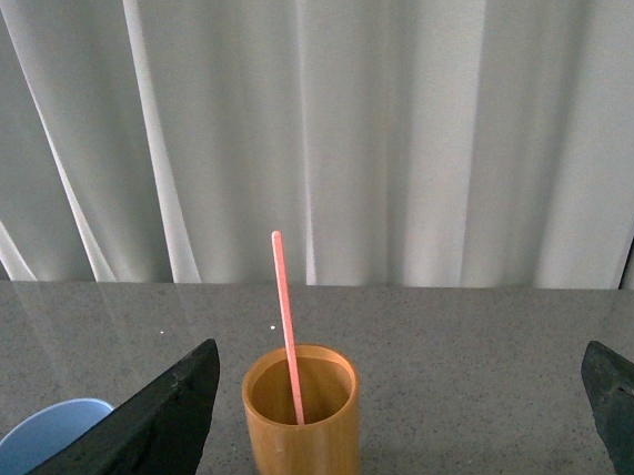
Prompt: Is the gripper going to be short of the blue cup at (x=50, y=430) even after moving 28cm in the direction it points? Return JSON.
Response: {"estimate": false}

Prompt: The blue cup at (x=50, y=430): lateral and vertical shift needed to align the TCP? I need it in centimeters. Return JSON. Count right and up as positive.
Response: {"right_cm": -23.4, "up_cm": -20.5}

